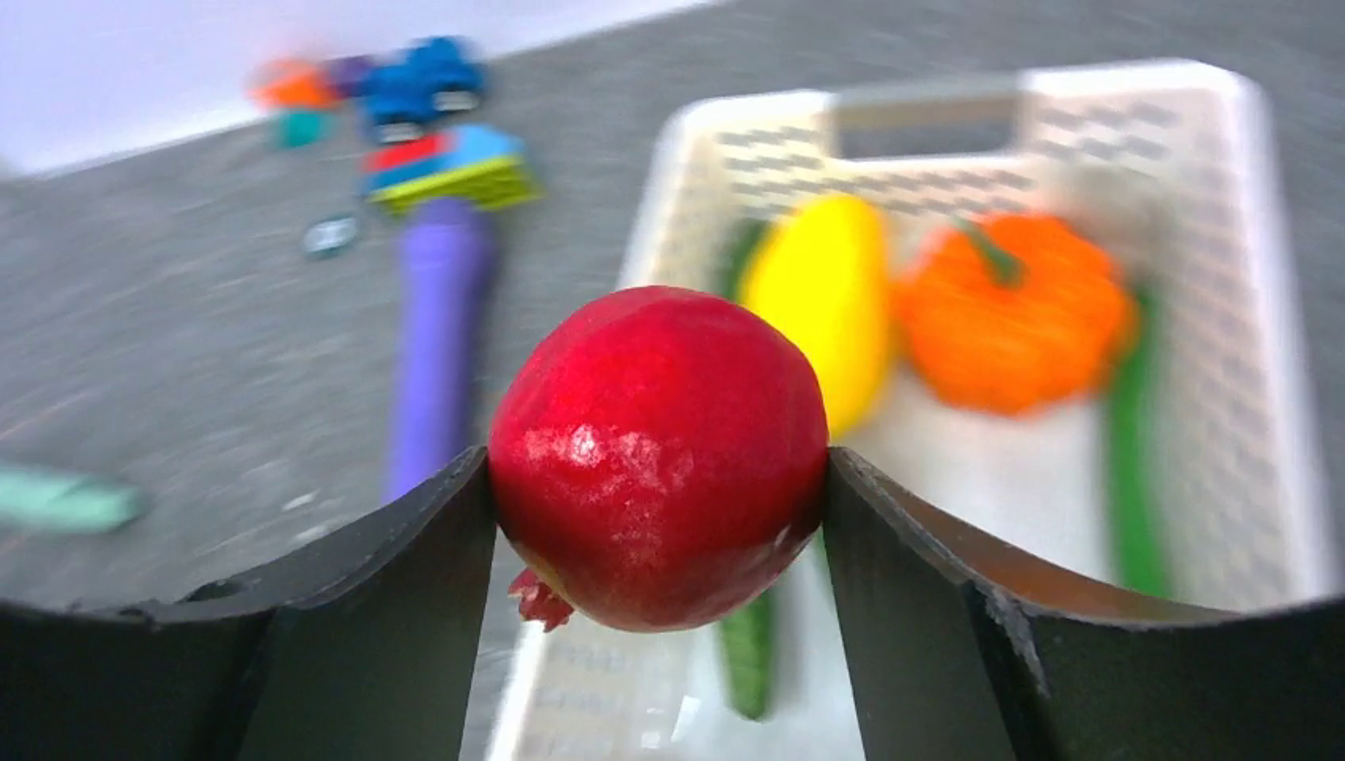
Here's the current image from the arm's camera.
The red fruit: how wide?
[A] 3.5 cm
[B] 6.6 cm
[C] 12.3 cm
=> B
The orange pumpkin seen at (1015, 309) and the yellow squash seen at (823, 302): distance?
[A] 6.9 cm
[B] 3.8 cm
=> A
